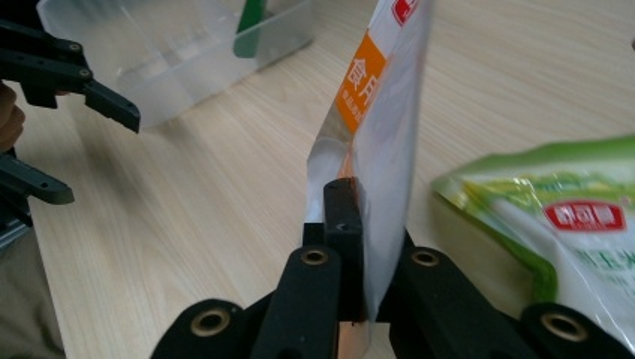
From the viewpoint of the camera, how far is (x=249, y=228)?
9.47 inches

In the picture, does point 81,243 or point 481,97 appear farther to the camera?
point 481,97

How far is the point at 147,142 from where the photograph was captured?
311 mm

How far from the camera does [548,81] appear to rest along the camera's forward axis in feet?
0.933

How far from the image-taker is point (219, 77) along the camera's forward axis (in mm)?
324

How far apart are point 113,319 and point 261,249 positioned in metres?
0.107

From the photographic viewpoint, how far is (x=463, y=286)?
0.201ft

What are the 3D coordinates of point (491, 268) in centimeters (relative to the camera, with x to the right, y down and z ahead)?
(10.7, 5.5, 19.9)

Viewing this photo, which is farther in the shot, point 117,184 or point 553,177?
point 117,184

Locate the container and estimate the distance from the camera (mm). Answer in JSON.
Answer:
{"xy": [180, 51], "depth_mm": 397}

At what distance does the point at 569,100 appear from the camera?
26.8cm

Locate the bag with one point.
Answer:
(382,112)

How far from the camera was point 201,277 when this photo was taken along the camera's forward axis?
223 millimetres

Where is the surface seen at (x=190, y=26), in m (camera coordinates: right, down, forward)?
(-0.155, -0.189, 0.398)

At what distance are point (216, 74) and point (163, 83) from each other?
5.2cm

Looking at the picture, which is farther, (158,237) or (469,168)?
(158,237)

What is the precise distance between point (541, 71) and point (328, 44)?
211mm

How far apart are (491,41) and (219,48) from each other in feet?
0.887

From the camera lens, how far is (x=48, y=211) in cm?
27.7
